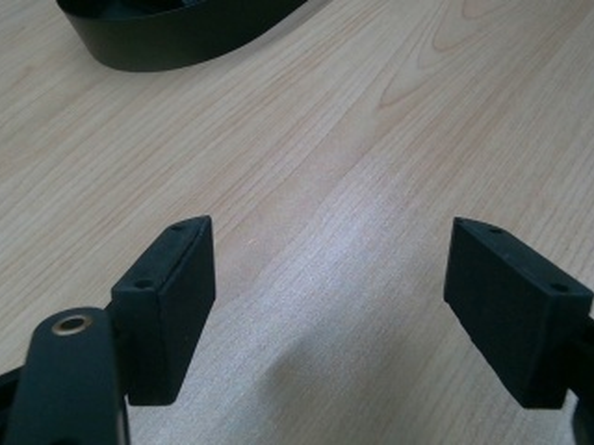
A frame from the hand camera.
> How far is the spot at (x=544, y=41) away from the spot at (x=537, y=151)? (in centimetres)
Around 6.9 cm, point to point.
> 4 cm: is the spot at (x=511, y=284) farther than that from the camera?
yes
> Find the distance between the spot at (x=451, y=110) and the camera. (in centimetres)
Depth: 16.9 cm.
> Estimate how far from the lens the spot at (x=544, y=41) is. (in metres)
That's 0.183 m.
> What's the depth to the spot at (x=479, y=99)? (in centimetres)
That's 17.0 cm.
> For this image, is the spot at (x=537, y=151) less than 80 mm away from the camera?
no
